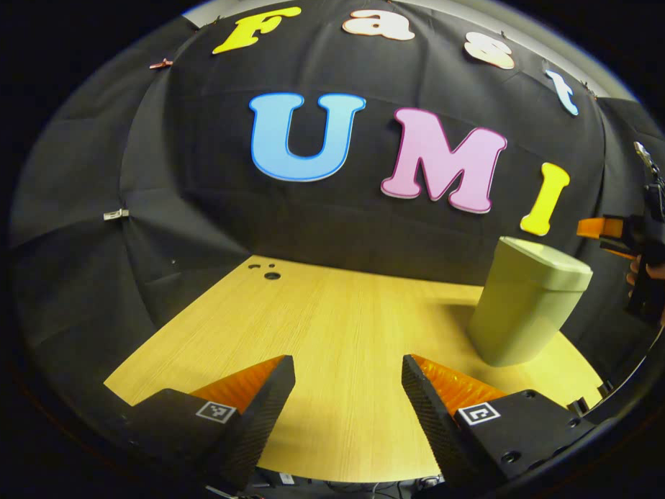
Seen from the camera, of the point at (462, 393) and the pale green bin at (526, 309) the further one is the pale green bin at (526, 309).
Seen from the camera, of the point at (456, 380) and the point at (214, 229) the further one is the point at (214, 229).
Seen from the camera, of the point at (430, 400) and the point at (416, 237) the further one is the point at (416, 237).
Seen from the camera, of the point at (368, 362) and the point at (488, 230) the further one is the point at (488, 230).
The estimated distance from the point at (430, 400) to the pale green bin at (526, 309) is 39.2 cm.
The distance from the point at (488, 230) to the point at (368, 362) is 57.0 cm.
